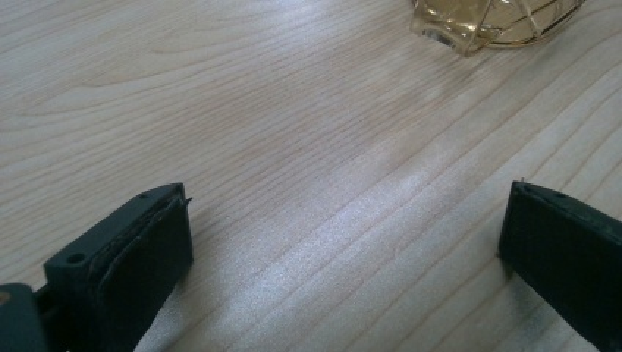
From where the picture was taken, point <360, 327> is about 0.092 metres away.
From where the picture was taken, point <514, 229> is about 0.081 metres away.
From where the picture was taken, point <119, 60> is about 0.137 metres away.
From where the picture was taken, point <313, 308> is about 0.094 metres away.
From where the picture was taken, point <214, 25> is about 0.147 metres away.
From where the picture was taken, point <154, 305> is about 0.071 metres away.
